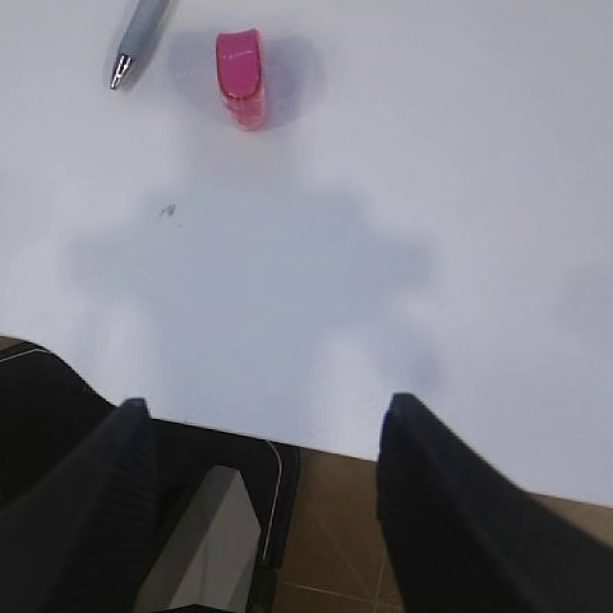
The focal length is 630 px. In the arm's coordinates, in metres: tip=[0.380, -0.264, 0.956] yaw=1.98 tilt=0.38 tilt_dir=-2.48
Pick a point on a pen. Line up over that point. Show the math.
Pen: at (130, 41)
Where the gripper would land: (291, 316)
Gap right in the picture ≈ -0.074 m
Gap up in the picture ≈ 0.128 m
Picture right, in the arm's axes = (cos(yaw), sin(yaw)) = (cos(1.98), sin(1.98)) = (-0.398, 0.917)
Picture up, in the arm's axes = (-sin(yaw), cos(yaw)) = (-0.917, -0.398)
Move = gap right × picture right + gap up × picture up = -0.074 × (-0.398, 0.917) + 0.128 × (-0.917, -0.398) = (-0.088, -0.119) m
Target = tip + move = (0.380, -0.264) + (-0.088, -0.119) = (0.292, -0.383) m
Distance to move = √((-0.088)² + (-0.119)²) = 0.148 m
Lined up before the move (within 0.02 m)? 0.148 ≥ 0.02, so no
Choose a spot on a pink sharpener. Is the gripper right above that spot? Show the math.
Pink sharpener: at (238, 50)
Where the gripper would land: (291, 316)
Gap right in the picture ≈ -0.020 m
Gap up in the picture ≈ 0.114 m
Picture right, in the arm's axes = (cos(yaw), sin(yaw)) = (cos(1.98), sin(1.98)) = (-0.398, 0.917)
Picture up, in the arm's axes = (-sin(yaw), cos(yaw)) = (-0.917, -0.398)
Move = gap right × picture right + gap up × picture up = -0.020 × (-0.398, 0.917) + 0.114 × (-0.917, -0.398) = (-0.097, -0.064) m
Target = tip + move = (0.380, -0.264) + (-0.097, -0.064) = (0.283, -0.328) m
Distance to move = √((-0.097)² + (-0.064)²) = 0.116 m
Lined up (within 0.02 m)? 0.116 ≥ 0.02, so no
